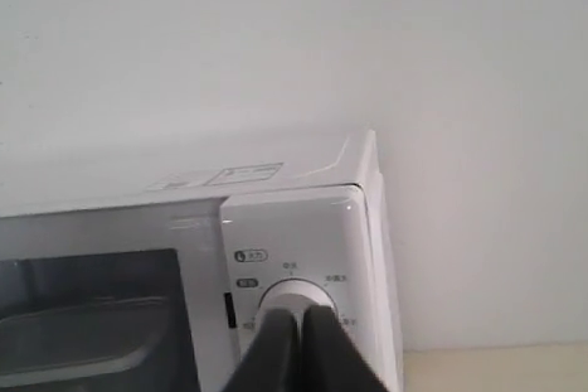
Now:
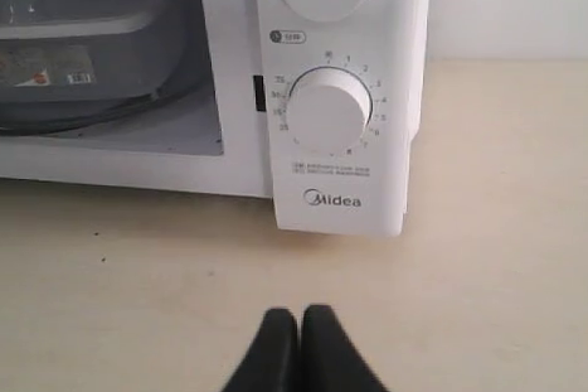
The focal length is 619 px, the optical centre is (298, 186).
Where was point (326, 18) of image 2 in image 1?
hidden
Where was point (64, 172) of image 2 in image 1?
out of view
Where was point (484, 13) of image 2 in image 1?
[450, 308]
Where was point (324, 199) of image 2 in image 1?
out of view
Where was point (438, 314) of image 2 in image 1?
out of view
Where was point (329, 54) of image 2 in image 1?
hidden
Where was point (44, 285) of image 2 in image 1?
out of view
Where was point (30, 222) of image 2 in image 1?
out of view
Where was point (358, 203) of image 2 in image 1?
out of view
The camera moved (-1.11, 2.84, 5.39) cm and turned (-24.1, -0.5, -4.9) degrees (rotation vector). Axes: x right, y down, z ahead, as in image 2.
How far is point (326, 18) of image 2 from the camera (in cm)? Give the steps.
Same point in image 1: hidden, so can't triangulate
Depth by eye ≈ 29.7 cm
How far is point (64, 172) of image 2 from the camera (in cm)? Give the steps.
Same point in image 1: out of view, so can't triangulate
Depth by eye ≈ 44.4 cm
